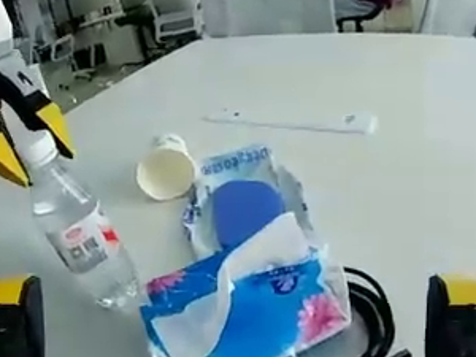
true width of the paper cup:
6.6 cm
foreground pick, the paper cup vs the white cap near (42, 149):
the white cap
